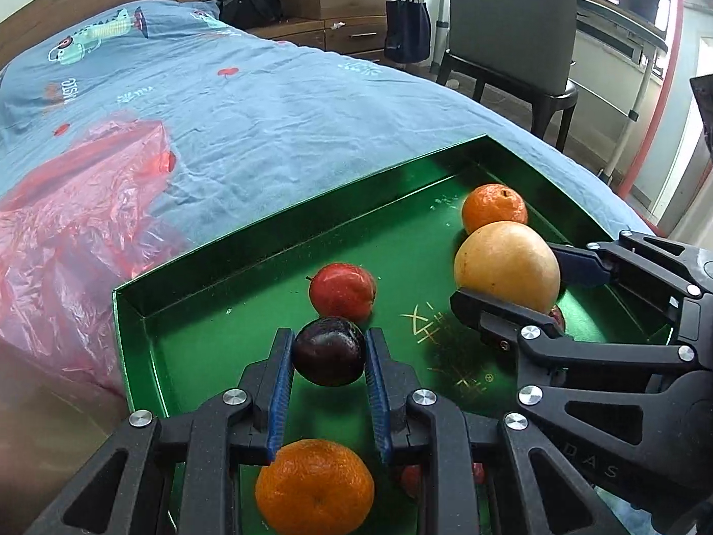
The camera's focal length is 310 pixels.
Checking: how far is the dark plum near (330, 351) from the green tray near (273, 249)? Estimated: 11 centimetres.
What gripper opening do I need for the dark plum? Approximately 3 centimetres.
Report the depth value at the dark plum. Depth: 10 centimetres.
